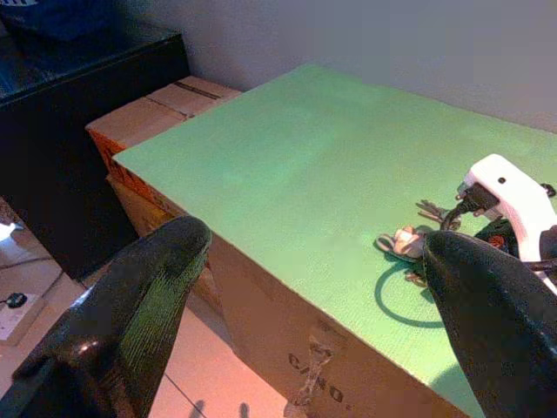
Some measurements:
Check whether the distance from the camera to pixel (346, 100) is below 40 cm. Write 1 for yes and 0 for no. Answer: 0
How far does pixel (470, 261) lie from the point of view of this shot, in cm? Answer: 7.9
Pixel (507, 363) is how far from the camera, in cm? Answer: 6.6
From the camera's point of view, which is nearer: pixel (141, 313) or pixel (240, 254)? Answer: pixel (141, 313)
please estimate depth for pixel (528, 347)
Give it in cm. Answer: 6.0
